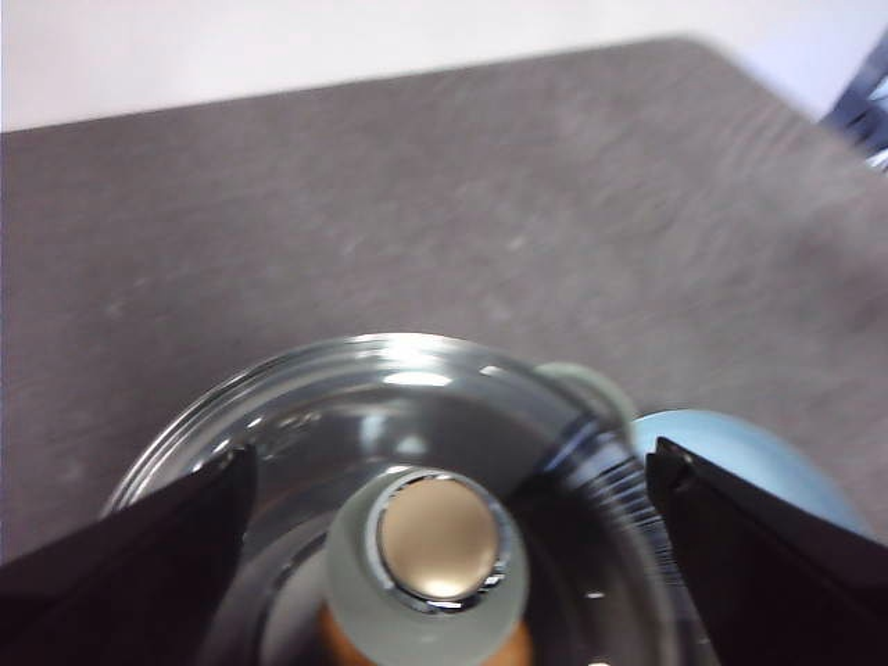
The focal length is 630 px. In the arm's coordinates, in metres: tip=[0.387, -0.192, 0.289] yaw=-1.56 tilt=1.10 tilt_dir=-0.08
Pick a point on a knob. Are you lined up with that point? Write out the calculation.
Knob: pixel (428, 557)
Going straight down, the gripper lands at: (407, 602)
Offset right in the picture ≈ 0.005 m
Offset up in the picture ≈ 0.012 m
Picture right, in the arm's axes = (cos(yaw), sin(yaw)) = (cos(-1.56), sin(-1.56)) = (0.011, -1.000)
Picture up, in the arm's axes = (-sin(yaw), cos(yaw)) = (1.000, 0.011)
Move = offset right · picture right + offset up · picture up = 0.005 · (0.011, -1.000) + 0.012 · (1.000, 0.011) = (0.012, -0.005) m
New position = tip + move = (0.387, -0.192) + (0.012, -0.005) = (0.399, -0.197) m
Length of the move = √(0.012² + (-0.005)²) = 0.013 m
Lined up (within 0.02 m)? 0.013 < 0.02, so yes
